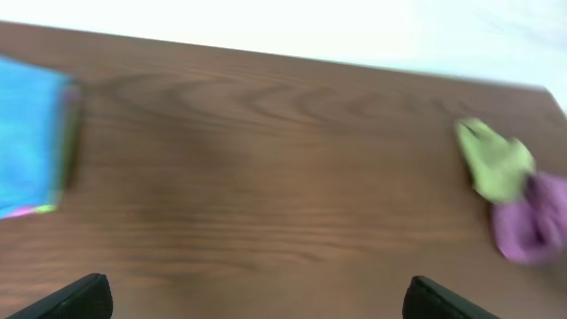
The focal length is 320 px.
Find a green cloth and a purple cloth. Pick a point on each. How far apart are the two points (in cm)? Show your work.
Green cloth: pixel (500, 160), depth ≈ 59.1 cm
Purple cloth: pixel (529, 220), depth ≈ 55.9 cm
Gap across the image ≈ 10.9 cm
Depth gap = 59.1 - 55.9 = 3.2 cm
Distance = √(gap across the image² + depth gap²) = √(10.9² + 3.2²) = 11.4 cm
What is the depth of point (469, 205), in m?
0.566
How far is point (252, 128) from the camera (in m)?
0.476
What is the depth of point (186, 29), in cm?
50.3
